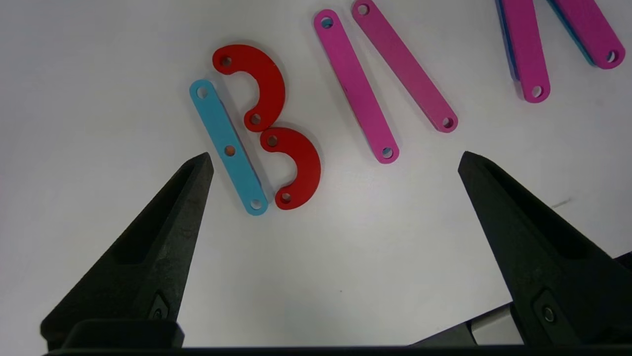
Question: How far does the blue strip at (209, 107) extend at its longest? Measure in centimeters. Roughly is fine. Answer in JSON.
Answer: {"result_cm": 12}

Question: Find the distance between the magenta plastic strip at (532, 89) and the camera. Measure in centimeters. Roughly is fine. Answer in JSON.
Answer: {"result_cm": 25}

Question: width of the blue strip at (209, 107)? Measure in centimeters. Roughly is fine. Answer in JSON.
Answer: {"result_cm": 2}

